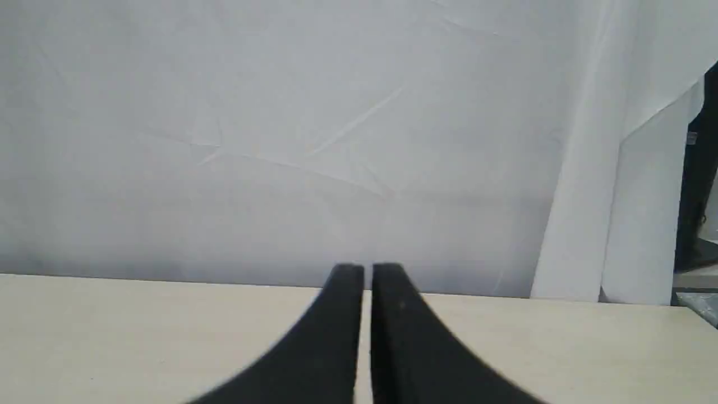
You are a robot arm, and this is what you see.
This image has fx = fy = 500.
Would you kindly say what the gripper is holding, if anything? It doesn't appear to hold anything
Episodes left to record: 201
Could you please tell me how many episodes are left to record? 201 episodes
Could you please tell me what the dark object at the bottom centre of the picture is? The gripper's fingers
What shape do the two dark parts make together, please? Roughly a triangle, split down the middle
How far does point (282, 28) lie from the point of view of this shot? Approximately 601 mm
